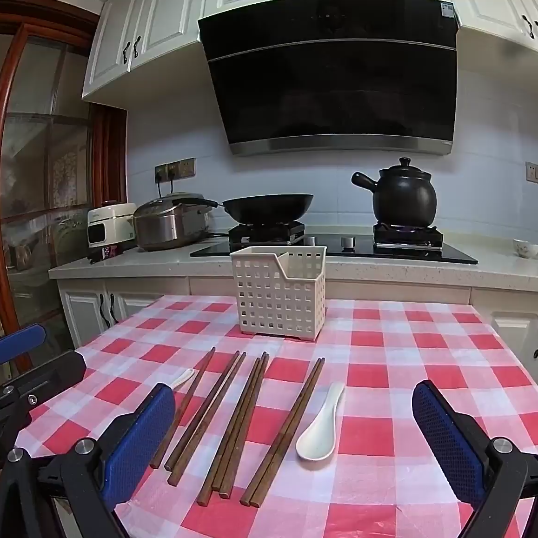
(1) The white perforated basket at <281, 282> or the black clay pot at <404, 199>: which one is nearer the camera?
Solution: the white perforated basket
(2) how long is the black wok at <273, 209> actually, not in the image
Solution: 262 millimeters
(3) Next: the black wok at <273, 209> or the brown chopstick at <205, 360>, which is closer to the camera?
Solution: the brown chopstick
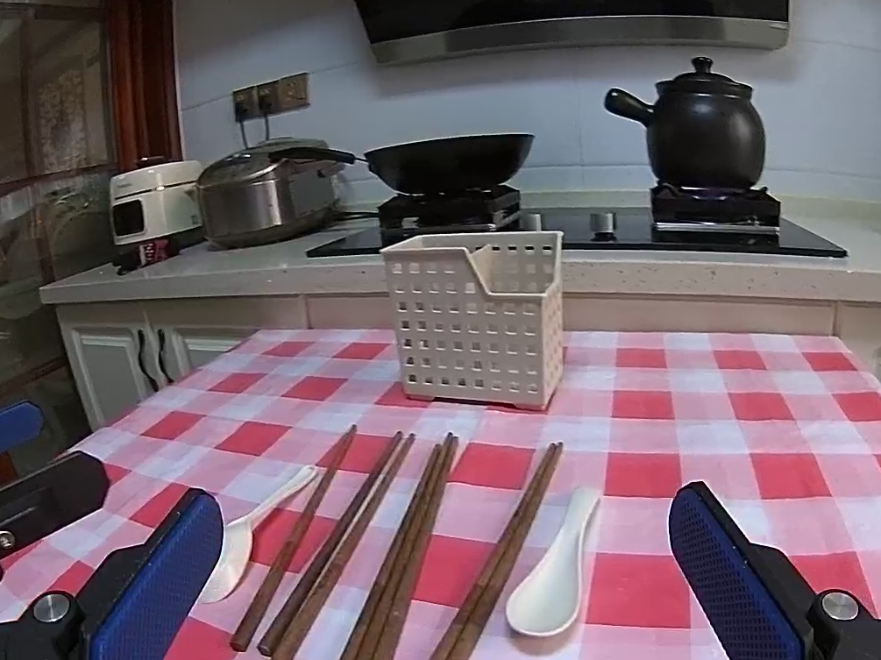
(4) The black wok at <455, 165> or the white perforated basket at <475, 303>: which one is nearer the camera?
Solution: the white perforated basket
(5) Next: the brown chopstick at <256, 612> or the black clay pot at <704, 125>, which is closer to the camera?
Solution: the brown chopstick
